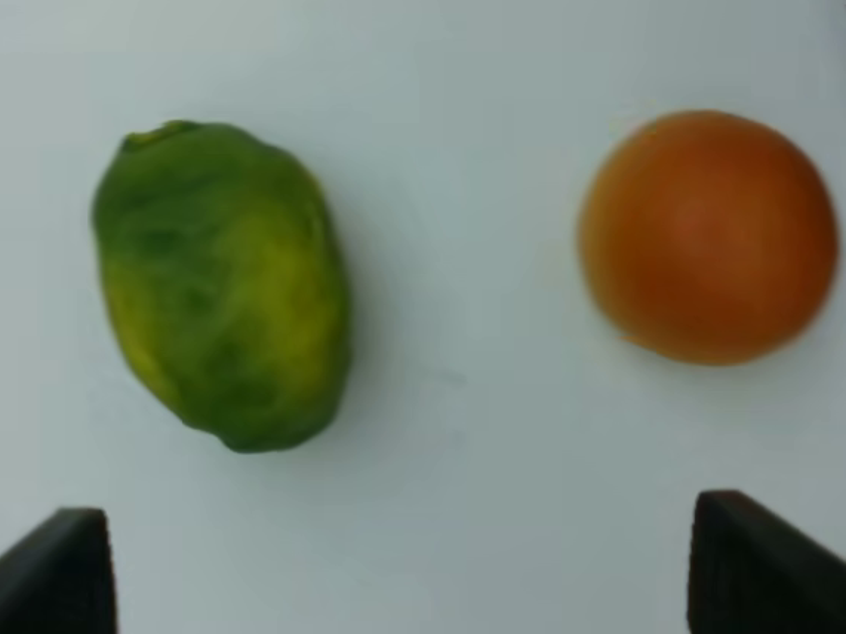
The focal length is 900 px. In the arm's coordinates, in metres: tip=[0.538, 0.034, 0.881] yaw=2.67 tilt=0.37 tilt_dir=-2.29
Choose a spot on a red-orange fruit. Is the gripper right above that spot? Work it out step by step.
Red-orange fruit: pixel (708, 237)
Spot straight below the gripper: (332, 423)
Offset right in the image ≈ 0.090 m
Offset up in the image ≈ 0.046 m
Image right, in the arm's axes = (cos(yaw), sin(yaw)) = (cos(2.67), sin(2.67)) = (-0.891, 0.454)
Image up, in the arm's axes = (-sin(yaw), cos(yaw)) = (-0.454, -0.891)
Move = offset right × image right + offset up × image up = 0.090 × (-0.891, 0.454) + 0.046 × (-0.454, -0.891) = (-0.101, 0.000) m
Target = tip + move = (0.538, 0.034) + (-0.101, 0.000) = (0.437, 0.034) m
Length of the move = √((-0.101)² + 0.000²) = 0.101 m
Lined up (within 0.02 m)? 0.101 ≥ 0.02, so no
